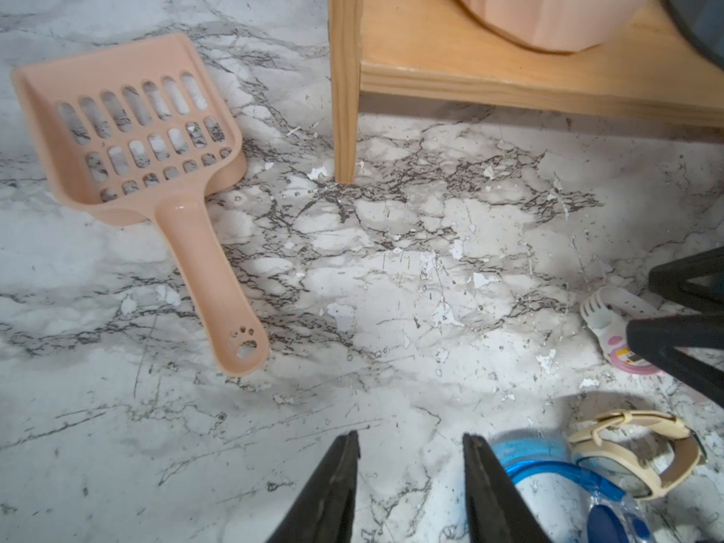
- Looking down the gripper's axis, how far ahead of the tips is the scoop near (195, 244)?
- 8.4 centimeters
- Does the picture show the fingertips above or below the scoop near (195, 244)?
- Below
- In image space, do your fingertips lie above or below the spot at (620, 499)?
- Above
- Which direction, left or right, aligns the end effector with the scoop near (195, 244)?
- Left
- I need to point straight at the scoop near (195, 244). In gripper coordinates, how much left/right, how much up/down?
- Left: 10.9 centimeters and up: 3.1 centimeters
